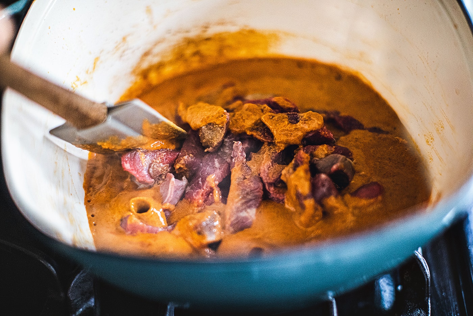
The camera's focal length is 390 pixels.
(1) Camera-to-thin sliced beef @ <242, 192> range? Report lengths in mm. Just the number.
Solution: 269
